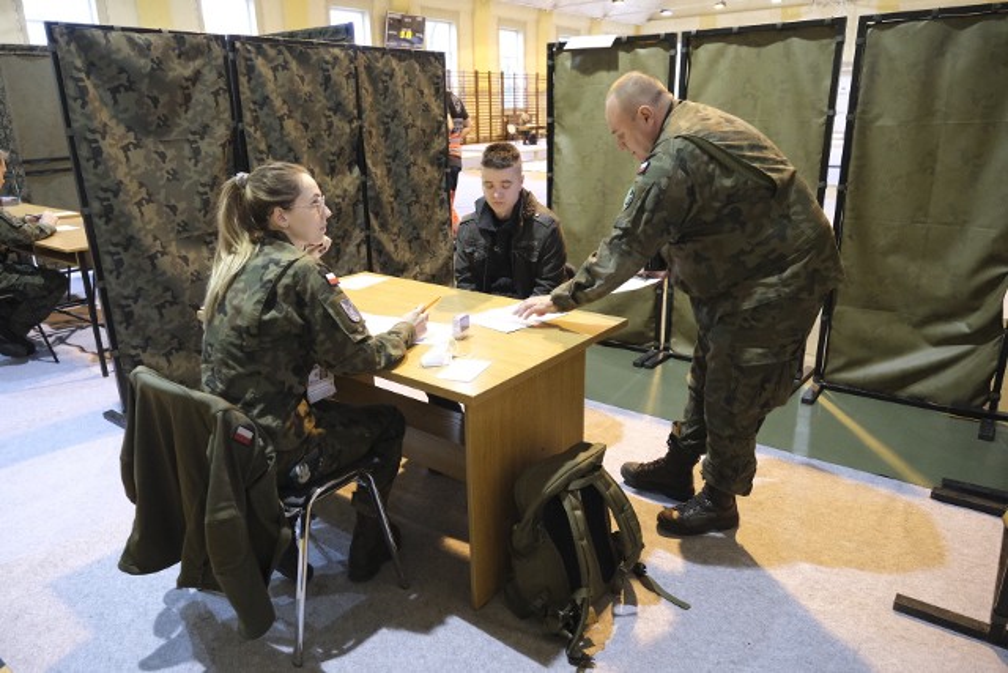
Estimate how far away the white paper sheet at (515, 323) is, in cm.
227.3
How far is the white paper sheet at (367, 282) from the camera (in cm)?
286.9
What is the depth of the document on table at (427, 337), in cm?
223.4
